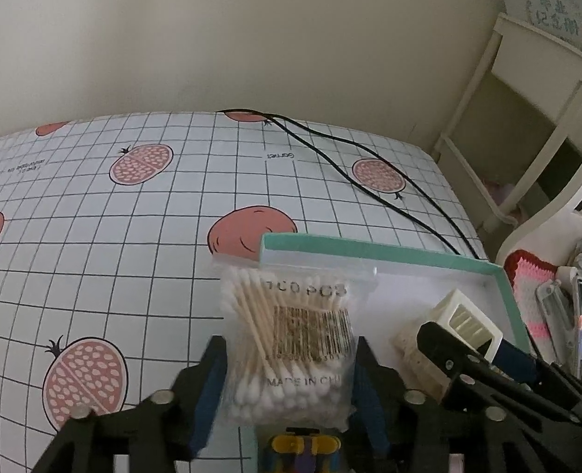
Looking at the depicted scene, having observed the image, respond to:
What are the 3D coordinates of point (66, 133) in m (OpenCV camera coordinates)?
(-0.293, -0.149, 0.274)

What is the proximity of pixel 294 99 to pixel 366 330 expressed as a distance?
36.0 centimetres

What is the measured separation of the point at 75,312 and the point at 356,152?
331mm

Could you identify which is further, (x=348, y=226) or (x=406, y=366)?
(x=348, y=226)

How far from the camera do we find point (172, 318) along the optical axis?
16.9 centimetres

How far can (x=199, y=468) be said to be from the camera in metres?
0.114

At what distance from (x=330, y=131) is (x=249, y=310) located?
0.987 ft

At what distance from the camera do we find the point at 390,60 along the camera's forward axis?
36.2 centimetres

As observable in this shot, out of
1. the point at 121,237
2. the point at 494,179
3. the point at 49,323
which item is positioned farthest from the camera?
the point at 494,179

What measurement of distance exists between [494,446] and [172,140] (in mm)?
343

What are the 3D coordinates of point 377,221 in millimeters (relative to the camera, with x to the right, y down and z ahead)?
(82, -16, 265)

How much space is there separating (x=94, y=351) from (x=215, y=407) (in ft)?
0.389

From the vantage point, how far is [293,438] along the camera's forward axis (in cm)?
11.0

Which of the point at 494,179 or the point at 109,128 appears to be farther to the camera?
the point at 494,179

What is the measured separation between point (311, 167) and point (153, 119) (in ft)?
0.678

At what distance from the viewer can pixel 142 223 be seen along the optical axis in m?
0.211

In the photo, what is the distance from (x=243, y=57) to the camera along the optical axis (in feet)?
1.145

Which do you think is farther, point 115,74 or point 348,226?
point 115,74

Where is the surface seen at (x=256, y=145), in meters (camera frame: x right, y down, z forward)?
(-0.038, -0.102, 0.304)

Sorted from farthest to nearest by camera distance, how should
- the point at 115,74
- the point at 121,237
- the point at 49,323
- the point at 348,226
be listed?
the point at 115,74 > the point at 348,226 > the point at 121,237 > the point at 49,323

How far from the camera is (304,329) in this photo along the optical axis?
11.5cm

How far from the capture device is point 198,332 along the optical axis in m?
0.167

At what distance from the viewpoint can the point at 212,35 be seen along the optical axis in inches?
12.38
